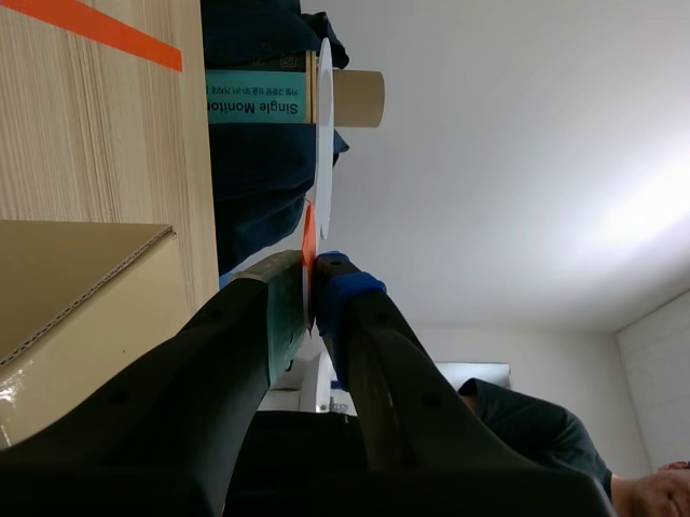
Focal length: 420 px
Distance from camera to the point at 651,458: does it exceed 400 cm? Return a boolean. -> false
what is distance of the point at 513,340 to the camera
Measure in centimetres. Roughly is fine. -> roughly 238 cm
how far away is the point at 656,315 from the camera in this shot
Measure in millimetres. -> roughly 2052 mm
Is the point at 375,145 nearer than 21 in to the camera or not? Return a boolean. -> false
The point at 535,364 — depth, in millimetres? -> roughly 2315 mm
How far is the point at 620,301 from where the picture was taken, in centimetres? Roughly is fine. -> roughly 200 cm
